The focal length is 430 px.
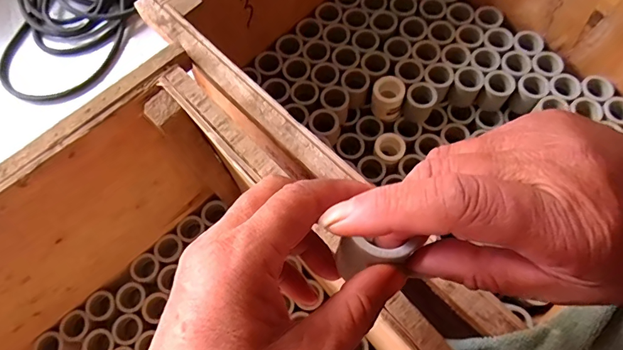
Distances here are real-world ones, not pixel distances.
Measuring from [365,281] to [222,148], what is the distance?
158mm

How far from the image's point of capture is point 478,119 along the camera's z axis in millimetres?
496

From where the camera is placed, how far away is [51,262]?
1.265ft

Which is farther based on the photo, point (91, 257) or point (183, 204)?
point (183, 204)

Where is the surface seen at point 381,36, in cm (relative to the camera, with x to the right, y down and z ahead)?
(8.2, -16.3, 50.9)

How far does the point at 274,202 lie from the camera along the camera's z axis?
0.167 metres

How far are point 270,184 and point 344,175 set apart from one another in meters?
0.107

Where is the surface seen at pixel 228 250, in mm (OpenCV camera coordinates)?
(-29, 26, 149)

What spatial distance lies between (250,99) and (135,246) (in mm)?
251

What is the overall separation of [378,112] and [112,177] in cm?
28.9

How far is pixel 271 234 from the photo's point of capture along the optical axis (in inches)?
6.12

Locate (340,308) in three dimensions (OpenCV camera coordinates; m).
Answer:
(0.011, 0.051, 0.164)

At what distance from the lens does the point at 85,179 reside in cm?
34.3

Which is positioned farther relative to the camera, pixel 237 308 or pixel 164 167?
pixel 164 167

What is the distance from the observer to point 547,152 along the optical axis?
149 millimetres

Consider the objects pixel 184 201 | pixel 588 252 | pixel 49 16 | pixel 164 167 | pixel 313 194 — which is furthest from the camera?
pixel 49 16

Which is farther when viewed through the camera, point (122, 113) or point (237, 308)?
point (122, 113)

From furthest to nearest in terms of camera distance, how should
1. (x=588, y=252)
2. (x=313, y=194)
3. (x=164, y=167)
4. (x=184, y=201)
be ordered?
(x=184, y=201)
(x=164, y=167)
(x=313, y=194)
(x=588, y=252)

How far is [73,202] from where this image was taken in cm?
35.4

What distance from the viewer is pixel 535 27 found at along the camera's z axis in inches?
19.41

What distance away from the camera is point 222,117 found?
30.1 centimetres

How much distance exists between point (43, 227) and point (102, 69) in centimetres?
36.9

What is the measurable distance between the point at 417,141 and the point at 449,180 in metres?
0.358
